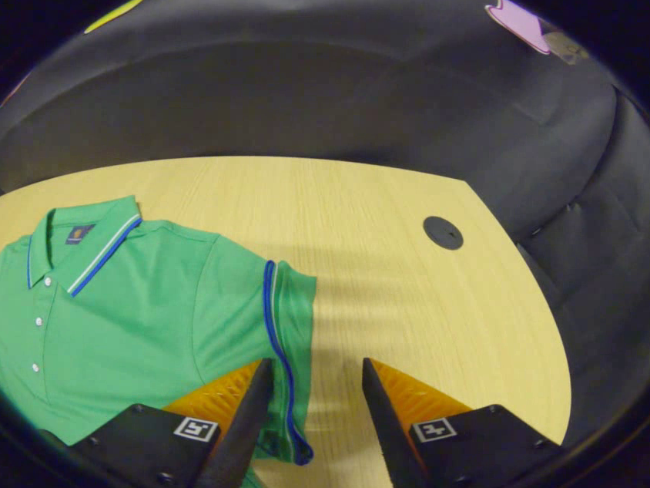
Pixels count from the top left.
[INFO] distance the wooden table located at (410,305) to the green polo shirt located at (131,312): 22.1 centimeters.
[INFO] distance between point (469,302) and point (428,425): 17.5 centimeters.
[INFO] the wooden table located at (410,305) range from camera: 19.2 centimeters.
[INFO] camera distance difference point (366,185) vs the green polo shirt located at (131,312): 17.9 centimeters.
